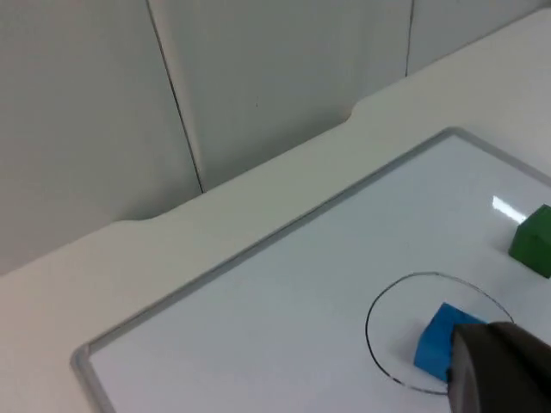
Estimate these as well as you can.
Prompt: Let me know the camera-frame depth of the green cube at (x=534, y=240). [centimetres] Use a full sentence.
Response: Looking through the camera, the green cube at (x=534, y=240) is about 55.4 cm away.

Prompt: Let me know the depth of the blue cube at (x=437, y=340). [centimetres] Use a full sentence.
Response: Looking through the camera, the blue cube at (x=437, y=340) is about 47.0 cm away.

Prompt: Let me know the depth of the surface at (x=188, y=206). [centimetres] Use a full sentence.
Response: Looking through the camera, the surface at (x=188, y=206) is about 70.0 cm away.

